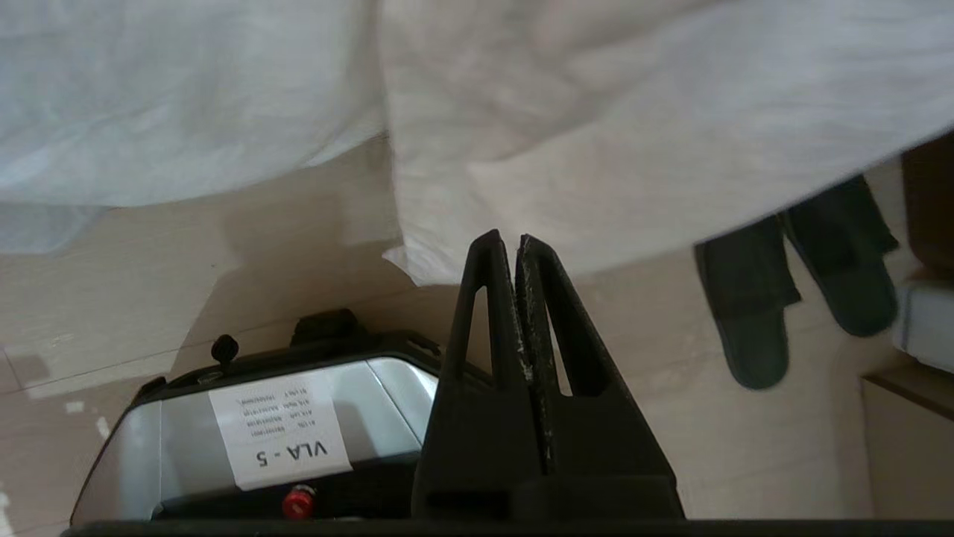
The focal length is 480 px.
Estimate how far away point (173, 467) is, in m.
0.449
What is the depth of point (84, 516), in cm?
45.7
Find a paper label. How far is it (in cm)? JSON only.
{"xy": [276, 418], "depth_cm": 44.0}
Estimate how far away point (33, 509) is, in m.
0.756
